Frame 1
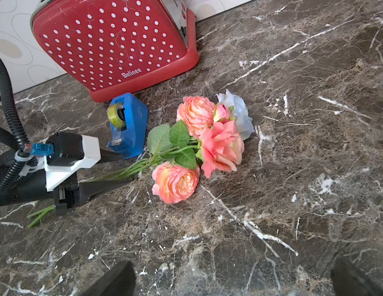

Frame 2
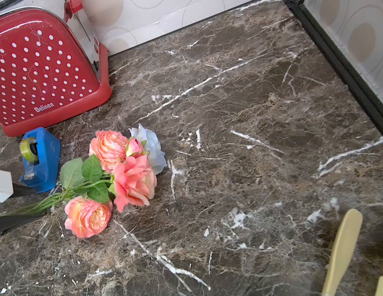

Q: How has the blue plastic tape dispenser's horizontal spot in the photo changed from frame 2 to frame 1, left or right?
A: right
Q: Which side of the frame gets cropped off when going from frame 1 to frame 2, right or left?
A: left
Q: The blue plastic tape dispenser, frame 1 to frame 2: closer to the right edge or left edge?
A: left edge
